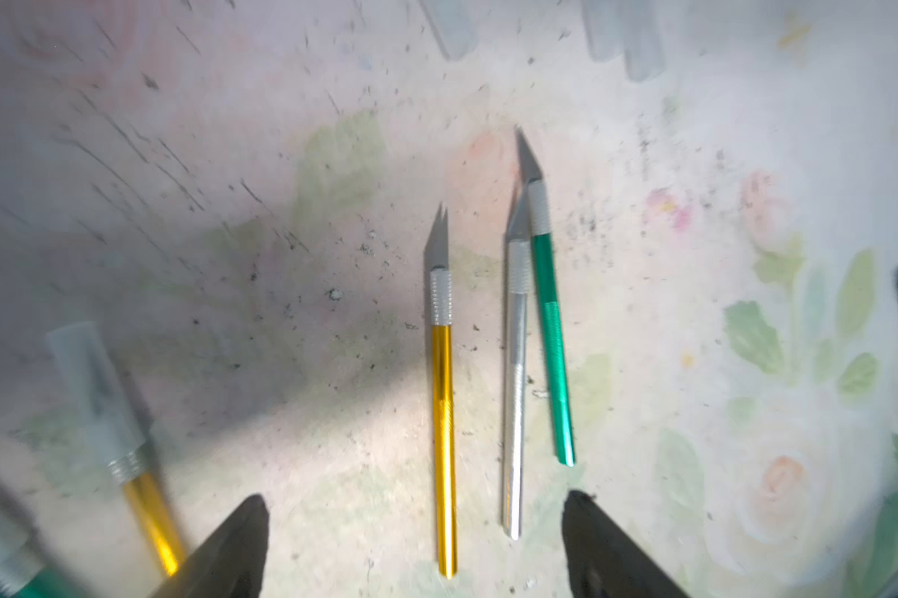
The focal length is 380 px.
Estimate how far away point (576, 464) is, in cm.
16.6
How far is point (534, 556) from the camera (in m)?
0.161
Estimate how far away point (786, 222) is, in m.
0.197
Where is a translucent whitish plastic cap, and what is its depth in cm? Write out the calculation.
Position in the image: (88, 373)
Edges: (68, 325), (124, 456)
Size in pixels = sqrt((124 - 68)**2 + (456 - 325)**2) = 142 px
True size ~ 4.1 cm
Distance from the camera = focal length * true size / size in pixels = 380 * 4.1 / 142 = 11.0 cm
